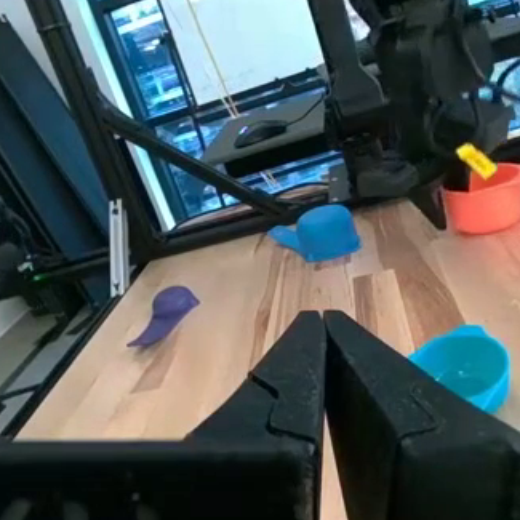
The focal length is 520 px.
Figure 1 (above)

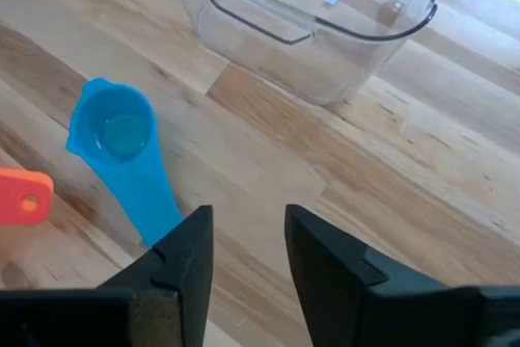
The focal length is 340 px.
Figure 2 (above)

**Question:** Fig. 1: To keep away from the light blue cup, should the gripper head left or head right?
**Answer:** left

